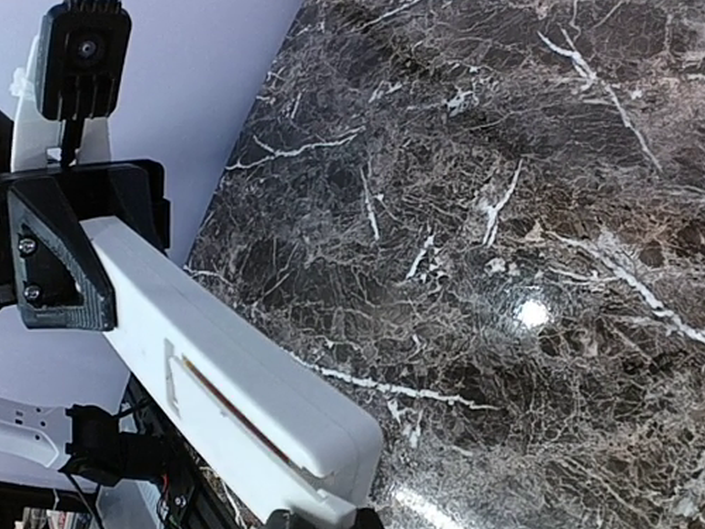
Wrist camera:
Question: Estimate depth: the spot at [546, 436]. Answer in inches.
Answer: The distance between the lens and the spot at [546, 436] is 10.5in.

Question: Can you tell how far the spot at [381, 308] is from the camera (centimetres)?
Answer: The estimated depth of the spot at [381, 308] from the camera is 39.7cm.

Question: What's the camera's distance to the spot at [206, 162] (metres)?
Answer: The spot at [206, 162] lies at roughly 0.724m from the camera.

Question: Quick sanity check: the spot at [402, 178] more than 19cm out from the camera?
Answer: Yes

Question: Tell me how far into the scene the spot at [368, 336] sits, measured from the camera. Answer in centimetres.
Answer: In camera coordinates, the spot at [368, 336] has a depth of 39.8cm.

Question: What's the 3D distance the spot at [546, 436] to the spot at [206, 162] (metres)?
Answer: Going straight from the spot at [546, 436] to the spot at [206, 162] covers 0.631m.

